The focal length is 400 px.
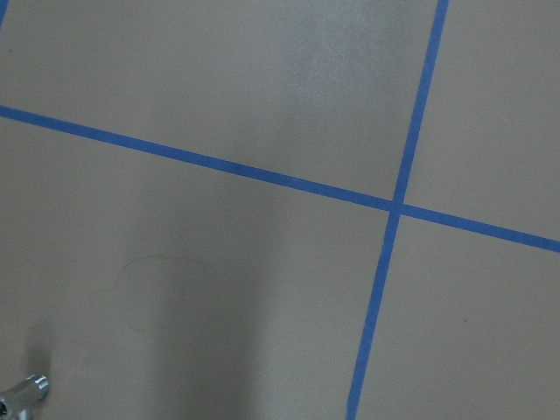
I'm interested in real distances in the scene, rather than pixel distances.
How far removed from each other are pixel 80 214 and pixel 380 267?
279mm

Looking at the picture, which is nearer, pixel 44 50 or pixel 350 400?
pixel 350 400

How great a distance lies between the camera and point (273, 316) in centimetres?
36.4

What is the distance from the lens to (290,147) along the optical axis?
1.222 ft

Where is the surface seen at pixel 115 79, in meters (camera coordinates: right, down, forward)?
(-0.156, -0.122, 0.380)

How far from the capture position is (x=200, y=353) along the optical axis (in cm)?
36.4

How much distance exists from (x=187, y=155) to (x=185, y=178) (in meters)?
0.022

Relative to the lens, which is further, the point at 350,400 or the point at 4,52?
the point at 4,52

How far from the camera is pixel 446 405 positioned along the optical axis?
0.356 metres

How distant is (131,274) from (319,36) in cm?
28.1

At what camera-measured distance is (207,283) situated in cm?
36.7

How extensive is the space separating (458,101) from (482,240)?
12.9 centimetres

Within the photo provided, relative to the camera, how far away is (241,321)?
36.5cm

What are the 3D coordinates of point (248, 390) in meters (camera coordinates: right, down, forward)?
(-0.029, 0.163, 0.361)

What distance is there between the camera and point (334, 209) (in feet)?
1.208

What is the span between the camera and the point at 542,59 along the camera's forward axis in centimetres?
37.1

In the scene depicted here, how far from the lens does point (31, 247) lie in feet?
1.226

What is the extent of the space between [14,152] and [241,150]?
8.43 inches

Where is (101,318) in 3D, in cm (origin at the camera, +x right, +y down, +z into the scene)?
(-16.3, 10.1, 36.8)

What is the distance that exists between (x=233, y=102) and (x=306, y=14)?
108 mm
